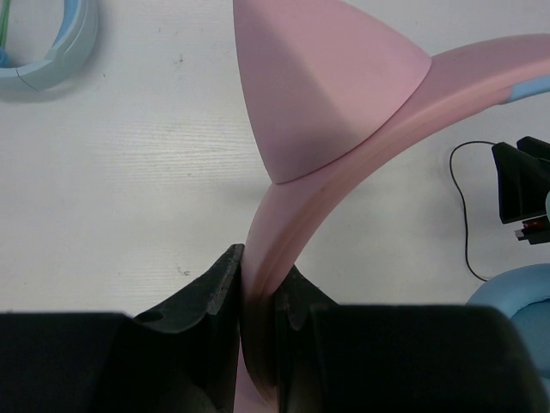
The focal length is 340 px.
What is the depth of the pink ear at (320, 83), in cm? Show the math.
Actual size ≈ 5.0 cm
Endpoints: (244, 93), (427, 71)
Size in the image = sqrt((427 - 244)^2 + (93 - 71)^2) = 184 px
Distance = focal length * actual size / size in the image = 340 * 5.0 / 184 = 9.2 cm
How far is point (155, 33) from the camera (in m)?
0.420
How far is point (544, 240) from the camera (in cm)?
29.2
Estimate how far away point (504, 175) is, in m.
0.326
